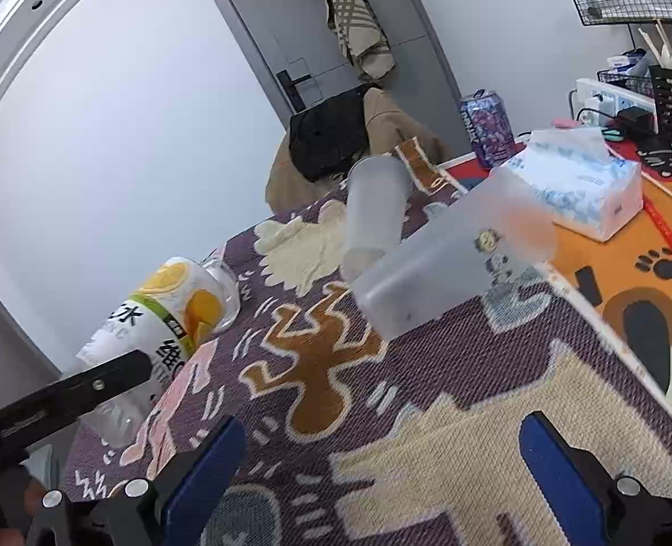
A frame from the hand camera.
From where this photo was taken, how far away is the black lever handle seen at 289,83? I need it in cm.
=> 154.9 cm.
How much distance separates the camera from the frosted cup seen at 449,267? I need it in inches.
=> 9.5 in.
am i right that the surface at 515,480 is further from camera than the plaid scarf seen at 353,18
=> No.
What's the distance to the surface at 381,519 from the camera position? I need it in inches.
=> 6.3 in.
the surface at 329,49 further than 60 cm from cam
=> Yes.
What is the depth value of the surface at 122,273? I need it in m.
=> 1.944 m.
